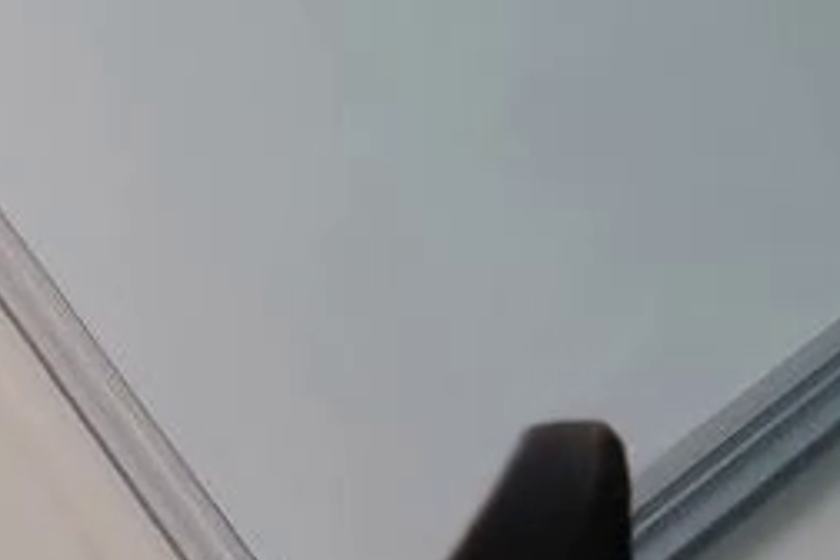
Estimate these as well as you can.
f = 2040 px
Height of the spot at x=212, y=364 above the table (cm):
0.0
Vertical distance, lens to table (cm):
37.8
